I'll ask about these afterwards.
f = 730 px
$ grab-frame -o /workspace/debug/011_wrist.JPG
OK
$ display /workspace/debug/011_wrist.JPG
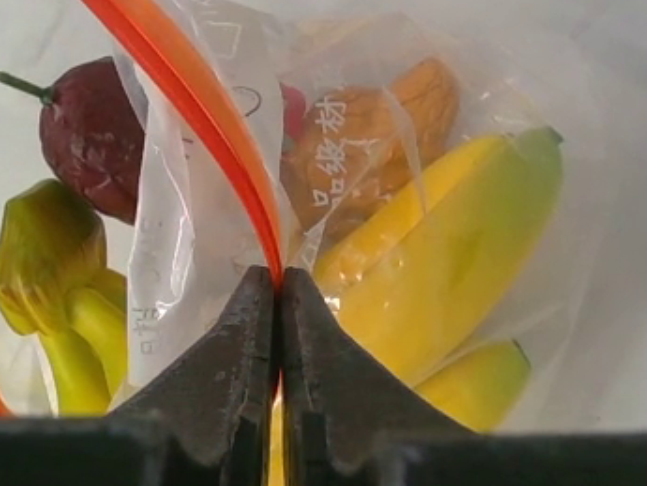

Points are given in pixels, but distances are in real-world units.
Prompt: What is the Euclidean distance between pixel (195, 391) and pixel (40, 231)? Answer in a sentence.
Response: A straight line from pixel (195, 391) to pixel (40, 231) would be 0.158 meters long.

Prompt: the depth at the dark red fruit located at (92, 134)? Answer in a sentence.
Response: In this image, the depth of the dark red fruit located at (92, 134) is roughly 0.223 meters.

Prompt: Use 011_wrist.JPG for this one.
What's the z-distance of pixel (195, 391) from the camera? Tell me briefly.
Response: From the lens, pixel (195, 391) is about 0.088 meters away.

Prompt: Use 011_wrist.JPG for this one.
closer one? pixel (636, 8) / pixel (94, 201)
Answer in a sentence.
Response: From the camera's viewpoint, the closer of pixel (636, 8) and pixel (94, 201) is pixel (94, 201).

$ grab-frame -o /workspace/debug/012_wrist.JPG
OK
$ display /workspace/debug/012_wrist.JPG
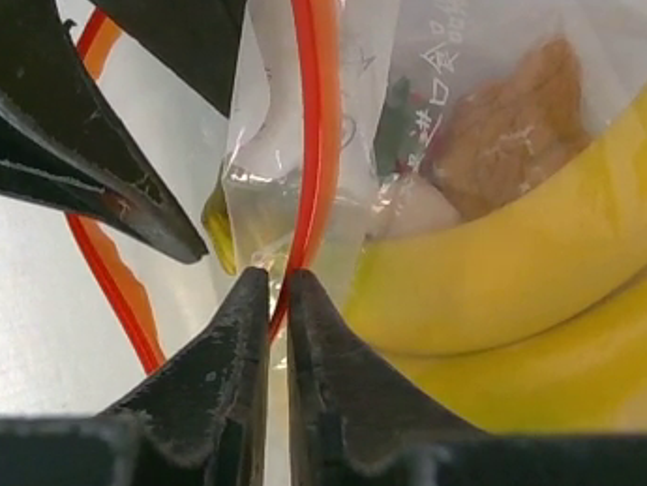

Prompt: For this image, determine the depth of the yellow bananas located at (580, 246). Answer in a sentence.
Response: The distance from the camera to the yellow bananas located at (580, 246) is 0.202 meters.

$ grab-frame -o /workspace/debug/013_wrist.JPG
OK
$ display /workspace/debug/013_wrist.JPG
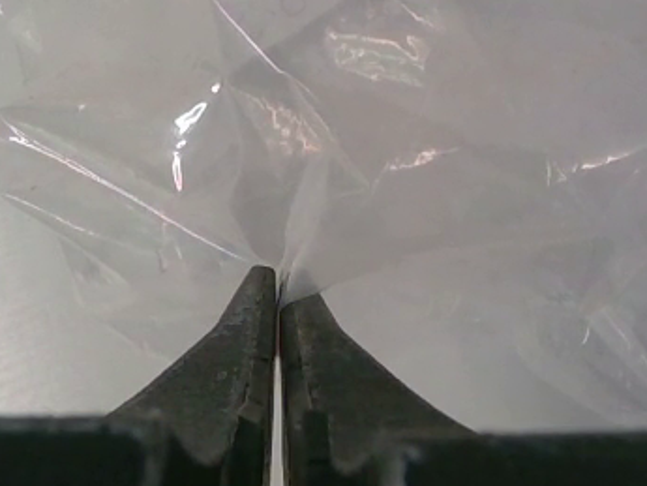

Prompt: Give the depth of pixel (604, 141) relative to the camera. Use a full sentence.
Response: The distance from the camera to pixel (604, 141) comes out to 0.279 meters.

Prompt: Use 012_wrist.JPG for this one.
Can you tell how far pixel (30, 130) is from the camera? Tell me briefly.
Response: The distance between the lens and pixel (30, 130) is 0.131 meters.

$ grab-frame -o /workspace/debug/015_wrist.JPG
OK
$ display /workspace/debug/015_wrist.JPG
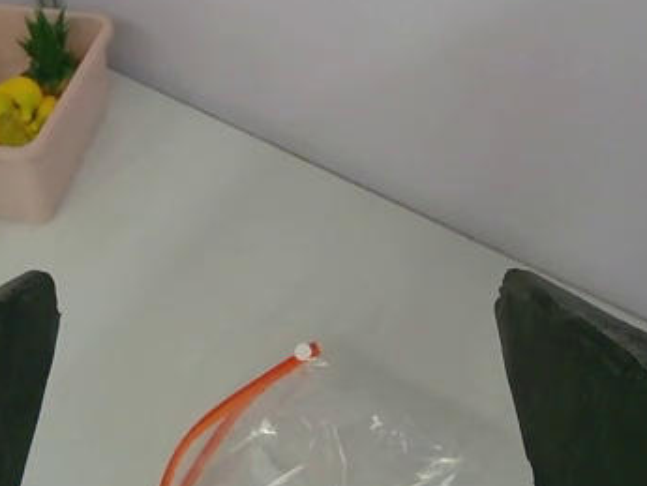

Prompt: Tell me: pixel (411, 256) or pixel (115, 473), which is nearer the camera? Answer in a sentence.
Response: Weighing pixel (411, 256) against pixel (115, 473) for camera distance, the nearer is pixel (115, 473).

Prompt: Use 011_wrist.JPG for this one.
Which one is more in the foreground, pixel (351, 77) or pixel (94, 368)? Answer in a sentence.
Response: When pixel (351, 77) and pixel (94, 368) are compared by distance to the camera, the closer is pixel (94, 368).

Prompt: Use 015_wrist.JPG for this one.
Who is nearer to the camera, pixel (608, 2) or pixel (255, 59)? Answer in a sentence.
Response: Of pixel (608, 2) and pixel (255, 59), the camera is closer to pixel (608, 2).

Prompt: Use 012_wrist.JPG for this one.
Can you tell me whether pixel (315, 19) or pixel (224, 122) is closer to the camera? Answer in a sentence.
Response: Pixel (315, 19) and pixel (224, 122) differ in depth, and the closer of them is pixel (315, 19).

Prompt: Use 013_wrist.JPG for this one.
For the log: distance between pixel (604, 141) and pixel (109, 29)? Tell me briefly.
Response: Pixel (604, 141) and pixel (109, 29) are 0.200 meters apart.

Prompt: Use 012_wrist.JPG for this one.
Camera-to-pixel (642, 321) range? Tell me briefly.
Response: The depth of pixel (642, 321) is 0.202 meters.

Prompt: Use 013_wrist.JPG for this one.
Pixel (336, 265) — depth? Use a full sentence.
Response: The distance from the camera to pixel (336, 265) comes out to 0.275 meters.

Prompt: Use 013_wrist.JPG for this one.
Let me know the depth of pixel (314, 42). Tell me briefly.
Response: In camera coordinates, pixel (314, 42) has a depth of 0.289 meters.

